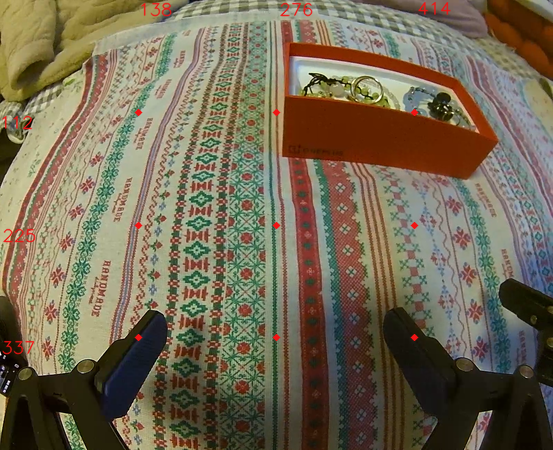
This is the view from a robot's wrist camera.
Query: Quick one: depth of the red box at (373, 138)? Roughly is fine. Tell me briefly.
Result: About 16 cm from the camera.
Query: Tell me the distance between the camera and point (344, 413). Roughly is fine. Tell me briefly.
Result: 10 cm.
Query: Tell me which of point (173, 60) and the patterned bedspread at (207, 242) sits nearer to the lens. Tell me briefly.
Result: the patterned bedspread at (207, 242)
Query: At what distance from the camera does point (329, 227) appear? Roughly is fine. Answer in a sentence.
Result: It's about 15 cm away.
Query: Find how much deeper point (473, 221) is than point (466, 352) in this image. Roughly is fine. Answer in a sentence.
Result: I'd say 4 cm.
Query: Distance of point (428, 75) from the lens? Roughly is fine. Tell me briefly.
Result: Maybe 17 cm.
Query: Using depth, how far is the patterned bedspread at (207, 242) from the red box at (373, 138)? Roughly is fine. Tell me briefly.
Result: Around 13 cm, point to point.
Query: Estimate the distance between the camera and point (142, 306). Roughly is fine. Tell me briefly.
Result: 12 cm, roughly.
